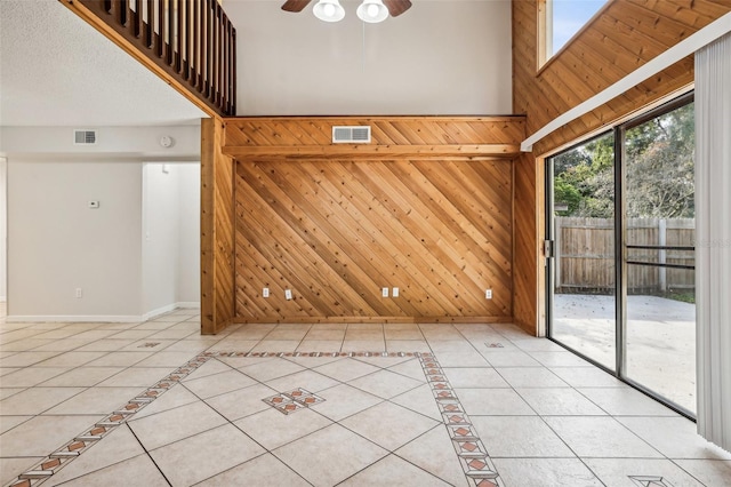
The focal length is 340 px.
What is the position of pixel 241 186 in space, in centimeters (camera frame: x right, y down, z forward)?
(-177, -81, 484)

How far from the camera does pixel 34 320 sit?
4922 mm

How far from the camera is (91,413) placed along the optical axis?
2.32 metres

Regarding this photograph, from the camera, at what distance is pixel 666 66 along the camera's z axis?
2.19m

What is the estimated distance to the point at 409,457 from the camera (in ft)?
6.02

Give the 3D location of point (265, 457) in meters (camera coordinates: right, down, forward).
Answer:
(-0.54, 1.16, 1.84)

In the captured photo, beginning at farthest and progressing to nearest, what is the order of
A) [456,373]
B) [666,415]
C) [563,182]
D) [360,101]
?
[360,101]
[563,182]
[456,373]
[666,415]

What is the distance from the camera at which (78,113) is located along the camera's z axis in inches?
165

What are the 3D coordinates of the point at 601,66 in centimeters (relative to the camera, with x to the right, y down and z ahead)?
(202, -151, 290)

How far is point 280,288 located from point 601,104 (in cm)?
419

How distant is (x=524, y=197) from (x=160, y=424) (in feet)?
14.6

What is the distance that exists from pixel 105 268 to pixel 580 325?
6.51 m

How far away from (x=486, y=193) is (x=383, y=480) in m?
3.96

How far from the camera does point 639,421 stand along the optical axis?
2.22 m

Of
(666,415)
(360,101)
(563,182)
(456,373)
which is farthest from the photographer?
(360,101)

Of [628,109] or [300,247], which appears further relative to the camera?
[300,247]

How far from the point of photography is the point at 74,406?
95.3 inches

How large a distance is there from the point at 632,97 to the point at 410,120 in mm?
2381

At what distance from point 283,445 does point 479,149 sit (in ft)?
12.8

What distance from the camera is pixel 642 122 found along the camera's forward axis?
2662 millimetres

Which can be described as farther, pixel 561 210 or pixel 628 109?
pixel 561 210

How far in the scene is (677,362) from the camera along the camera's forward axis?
2748mm

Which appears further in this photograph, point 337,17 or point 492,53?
point 492,53
